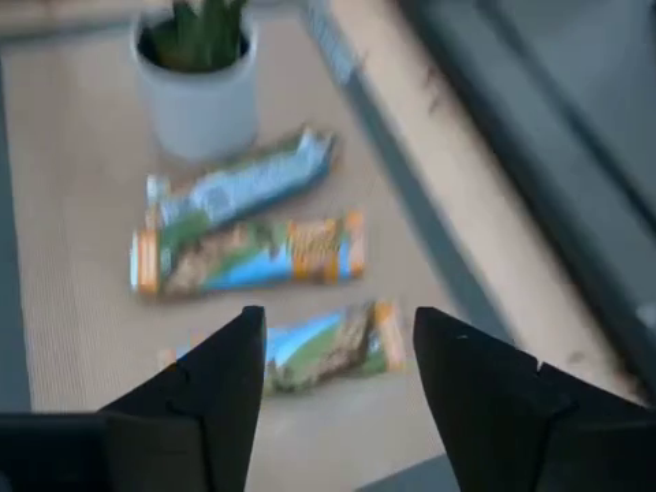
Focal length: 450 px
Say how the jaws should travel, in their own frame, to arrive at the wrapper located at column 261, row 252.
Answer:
3.3 centimetres to the left, 3.6 centimetres down, 14.5 centimetres forward
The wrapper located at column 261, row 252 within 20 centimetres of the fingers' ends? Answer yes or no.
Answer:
yes
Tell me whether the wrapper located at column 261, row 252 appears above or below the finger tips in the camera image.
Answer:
above
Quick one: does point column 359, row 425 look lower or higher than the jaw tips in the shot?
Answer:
lower
